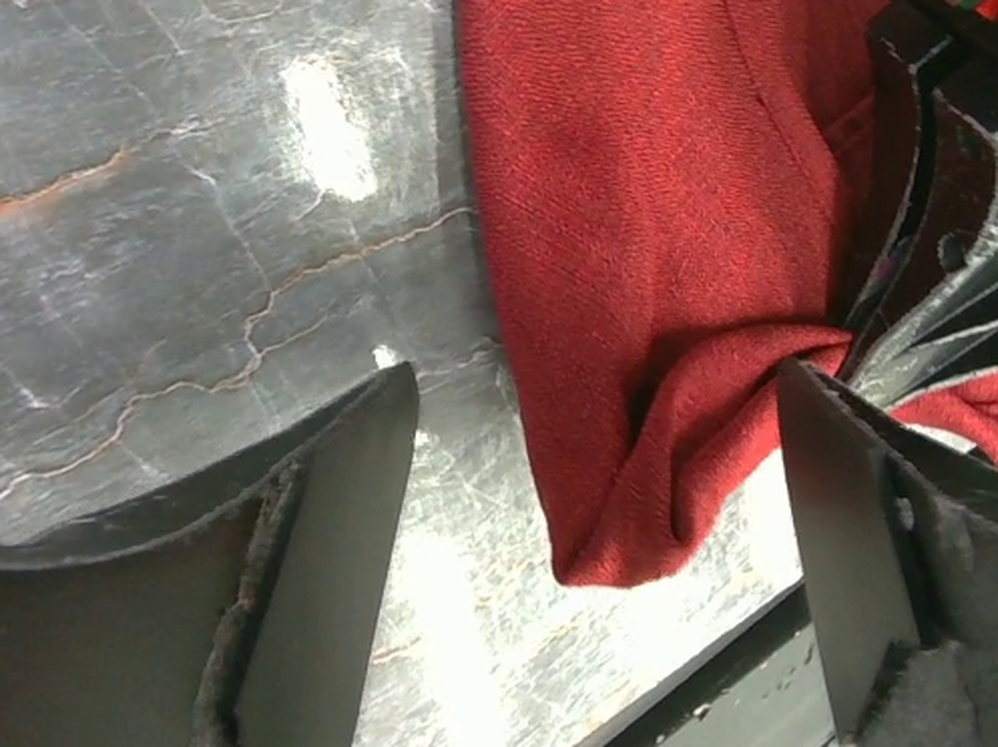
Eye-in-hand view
<question>How deep is the red cloth at (661, 31) relative to the fingertips, in the gripper's pointing direction (centimeters)?</question>
<answer>7 centimeters.</answer>
<question>Is the red cloth at (661, 31) left or right of the robot hand?</question>
<answer>Right.</answer>
